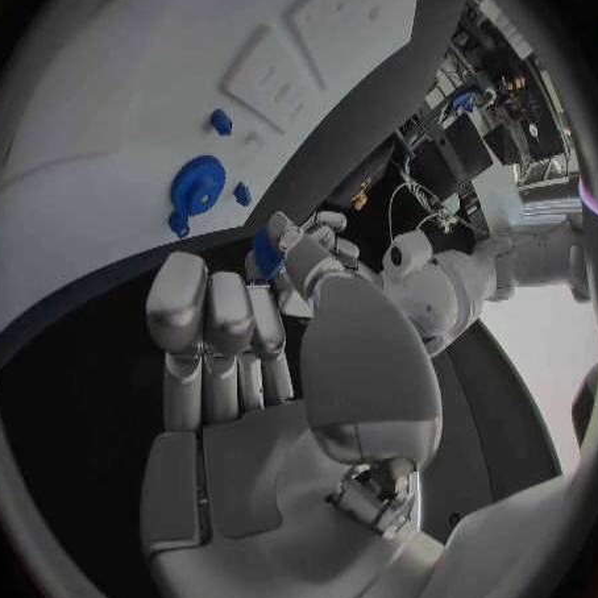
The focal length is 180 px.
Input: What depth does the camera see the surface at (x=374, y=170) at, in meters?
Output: 1.323
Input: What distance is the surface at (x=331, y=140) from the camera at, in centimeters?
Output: 28.8
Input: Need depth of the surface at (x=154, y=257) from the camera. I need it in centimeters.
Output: 19.0
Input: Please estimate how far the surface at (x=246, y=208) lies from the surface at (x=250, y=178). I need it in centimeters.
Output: 6.6
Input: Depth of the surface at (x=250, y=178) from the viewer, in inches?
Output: 8.7
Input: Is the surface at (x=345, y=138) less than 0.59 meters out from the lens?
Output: yes
